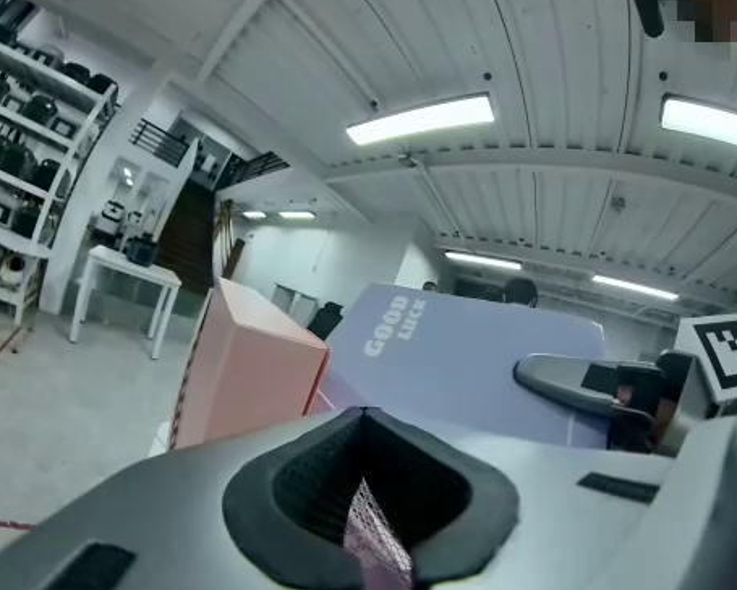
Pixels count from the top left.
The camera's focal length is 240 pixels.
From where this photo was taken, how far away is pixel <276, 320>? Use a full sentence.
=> Looking through the camera, pixel <276, 320> is about 0.17 m away.
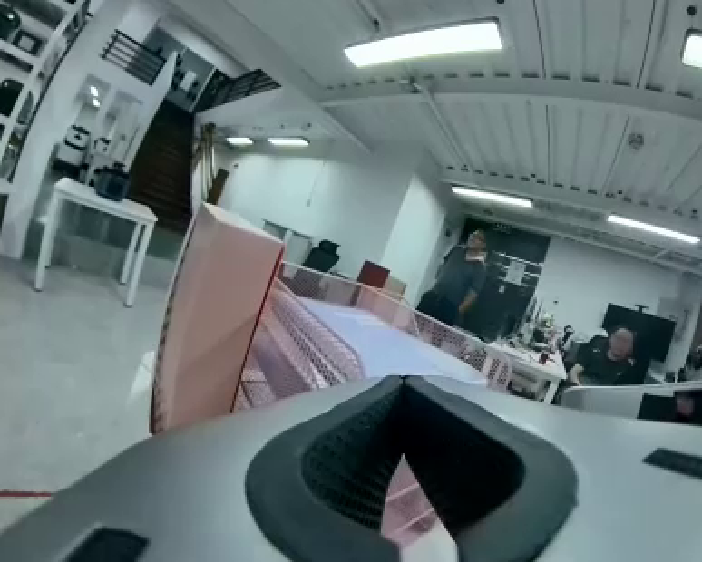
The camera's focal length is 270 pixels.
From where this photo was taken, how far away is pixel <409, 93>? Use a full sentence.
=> Looking through the camera, pixel <409, 93> is about 2.22 m away.
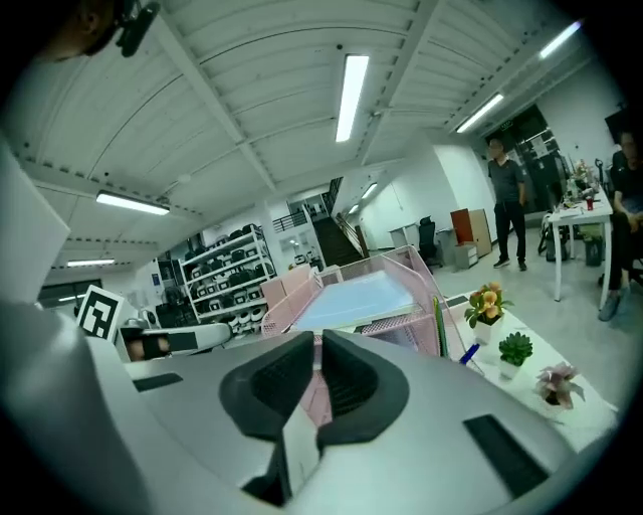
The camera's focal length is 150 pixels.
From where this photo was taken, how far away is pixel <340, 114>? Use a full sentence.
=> Looking through the camera, pixel <340, 114> is about 1.30 m away.
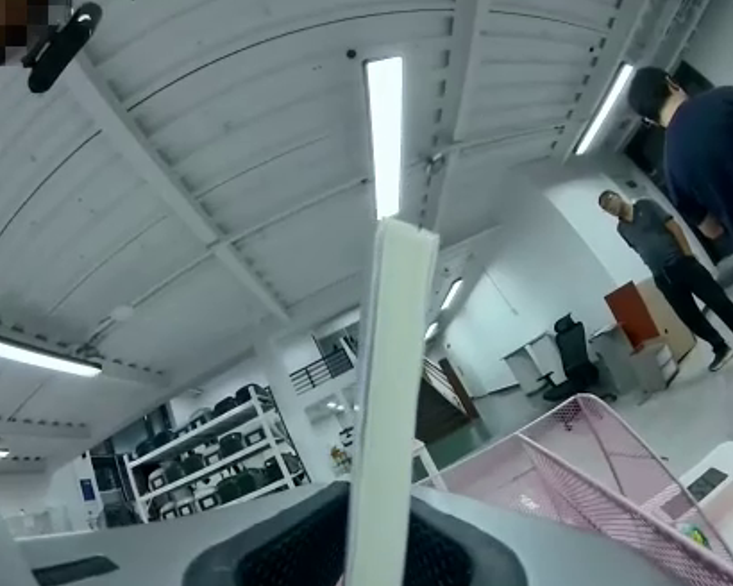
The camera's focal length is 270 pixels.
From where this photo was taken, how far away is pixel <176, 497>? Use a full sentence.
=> Looking through the camera, pixel <176, 497> is about 2.35 m away.
